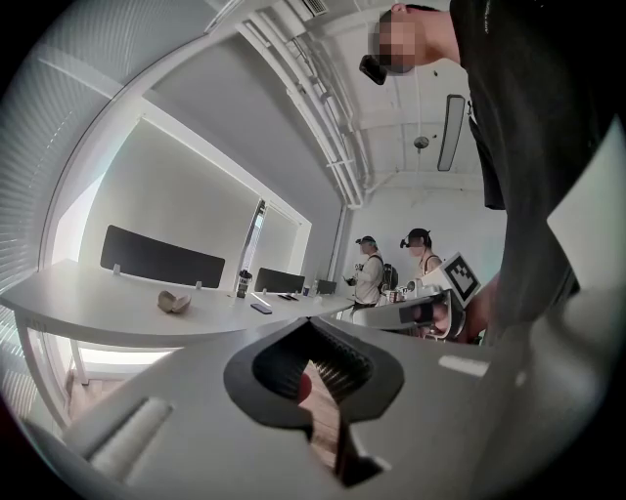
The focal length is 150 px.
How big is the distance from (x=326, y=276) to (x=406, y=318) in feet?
9.156

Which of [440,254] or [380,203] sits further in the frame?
[380,203]

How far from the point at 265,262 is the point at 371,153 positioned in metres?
2.942

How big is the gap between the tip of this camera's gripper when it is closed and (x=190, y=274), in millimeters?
1083

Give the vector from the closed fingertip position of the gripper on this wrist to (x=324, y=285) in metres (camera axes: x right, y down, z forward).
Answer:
(0.227, 0.611, 2.407)

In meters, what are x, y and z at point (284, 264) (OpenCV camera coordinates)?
(-0.365, 0.229, 2.006)

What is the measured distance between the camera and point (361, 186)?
10.038 ft

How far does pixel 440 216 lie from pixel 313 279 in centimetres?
303.1

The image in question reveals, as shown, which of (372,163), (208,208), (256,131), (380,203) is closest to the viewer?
(208,208)

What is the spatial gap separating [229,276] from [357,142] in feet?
9.900

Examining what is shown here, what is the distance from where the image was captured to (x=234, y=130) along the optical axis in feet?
3.293

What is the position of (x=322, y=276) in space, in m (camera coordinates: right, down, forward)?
(0.217, 0.550, 2.725)

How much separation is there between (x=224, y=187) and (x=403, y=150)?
3117 millimetres

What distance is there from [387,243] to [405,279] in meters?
0.843

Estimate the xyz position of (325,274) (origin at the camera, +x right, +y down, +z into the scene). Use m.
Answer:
(0.283, 0.534, 2.839)

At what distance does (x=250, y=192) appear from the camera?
54.86 inches

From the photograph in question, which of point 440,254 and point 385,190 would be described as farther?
point 385,190

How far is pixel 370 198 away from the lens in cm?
345.3

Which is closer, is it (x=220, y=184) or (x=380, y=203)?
(x=220, y=184)

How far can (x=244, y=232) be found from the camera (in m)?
1.385

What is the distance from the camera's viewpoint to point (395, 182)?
3.063 metres

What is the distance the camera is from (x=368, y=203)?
11.286 feet

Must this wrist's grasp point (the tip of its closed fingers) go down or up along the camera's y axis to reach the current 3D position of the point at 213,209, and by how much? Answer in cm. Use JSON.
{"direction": "up", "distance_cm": 37.4}

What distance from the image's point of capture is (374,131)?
213.8 centimetres

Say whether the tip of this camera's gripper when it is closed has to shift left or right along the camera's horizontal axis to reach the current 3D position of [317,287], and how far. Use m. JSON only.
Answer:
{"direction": "right", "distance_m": 0.091}

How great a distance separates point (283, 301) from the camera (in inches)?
51.89

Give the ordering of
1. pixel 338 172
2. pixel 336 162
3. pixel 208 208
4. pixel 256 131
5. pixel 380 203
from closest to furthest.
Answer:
1. pixel 208 208
2. pixel 256 131
3. pixel 336 162
4. pixel 338 172
5. pixel 380 203
